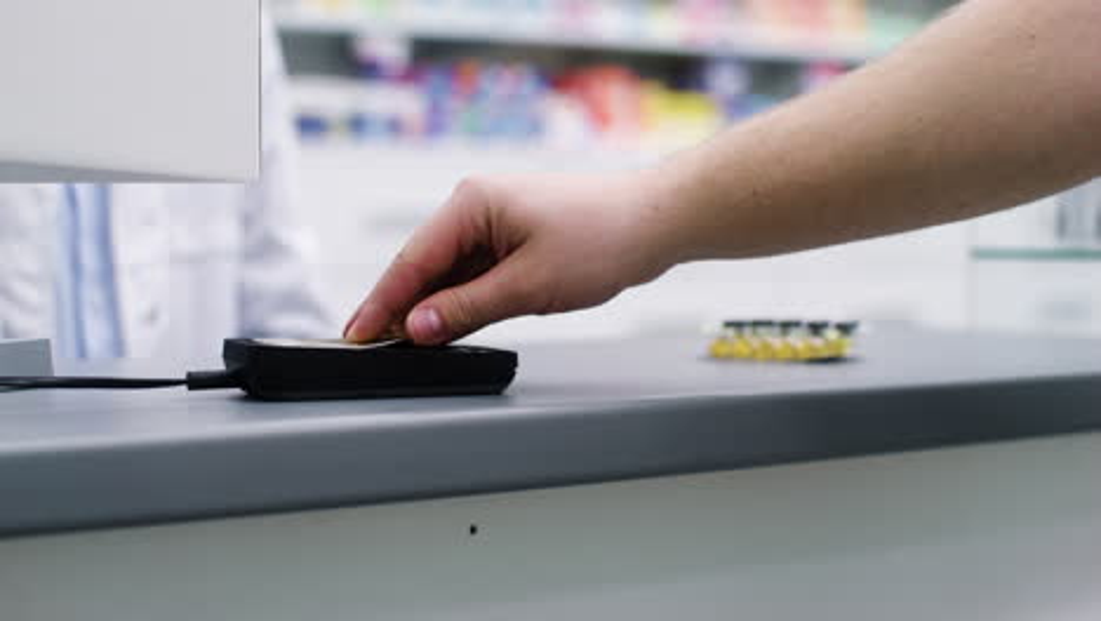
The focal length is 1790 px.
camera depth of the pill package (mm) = 1074
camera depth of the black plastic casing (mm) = 853
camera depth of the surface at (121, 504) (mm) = 733
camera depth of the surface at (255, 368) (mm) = 843
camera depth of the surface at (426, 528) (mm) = 822
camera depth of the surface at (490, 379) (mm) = 877
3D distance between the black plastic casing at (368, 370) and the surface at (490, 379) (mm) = 63
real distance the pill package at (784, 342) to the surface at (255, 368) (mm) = 363
